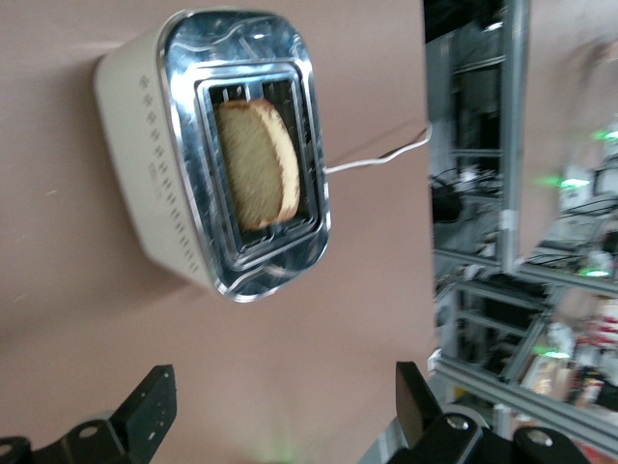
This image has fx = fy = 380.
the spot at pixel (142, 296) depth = 18 inches
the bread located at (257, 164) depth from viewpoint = 12 inches
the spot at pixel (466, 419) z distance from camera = 4 inches
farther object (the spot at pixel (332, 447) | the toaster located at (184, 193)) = the spot at pixel (332, 447)
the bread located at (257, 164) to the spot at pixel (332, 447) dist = 28 inches
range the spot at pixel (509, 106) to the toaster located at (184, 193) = 53 inches
